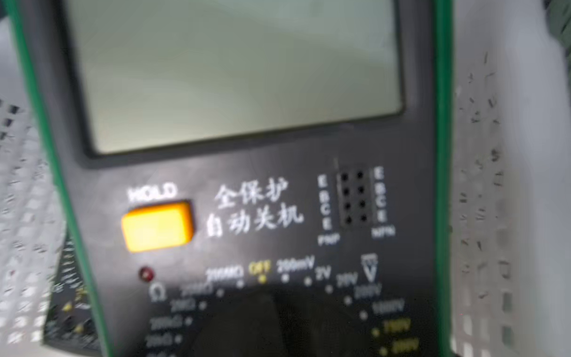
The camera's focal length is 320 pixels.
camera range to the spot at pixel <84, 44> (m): 0.062
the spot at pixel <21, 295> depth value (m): 0.258
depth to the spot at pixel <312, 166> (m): 0.064
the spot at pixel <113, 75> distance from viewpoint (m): 0.063
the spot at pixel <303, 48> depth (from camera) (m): 0.061
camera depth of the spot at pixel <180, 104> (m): 0.064
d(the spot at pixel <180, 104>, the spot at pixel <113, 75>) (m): 0.013
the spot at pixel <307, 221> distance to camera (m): 0.066
